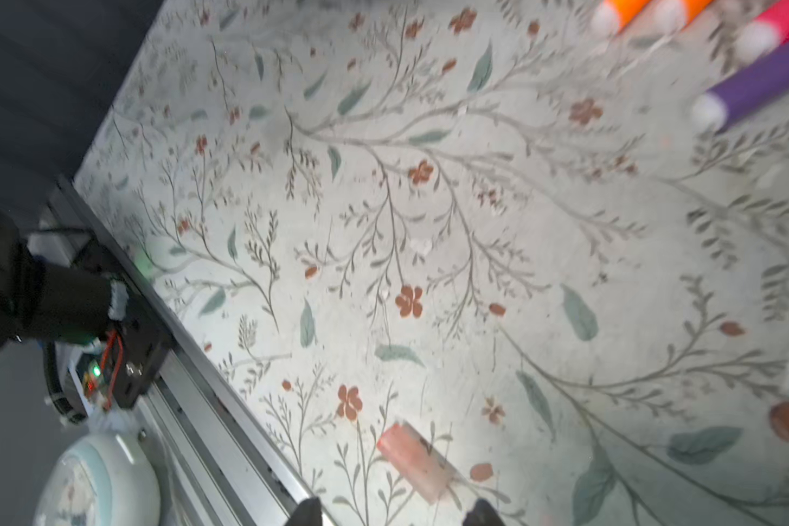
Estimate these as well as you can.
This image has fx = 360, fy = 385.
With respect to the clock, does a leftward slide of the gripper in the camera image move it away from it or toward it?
Toward it.

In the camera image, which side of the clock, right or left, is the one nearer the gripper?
Right.

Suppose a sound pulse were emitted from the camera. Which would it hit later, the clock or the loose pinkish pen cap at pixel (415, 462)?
The clock.

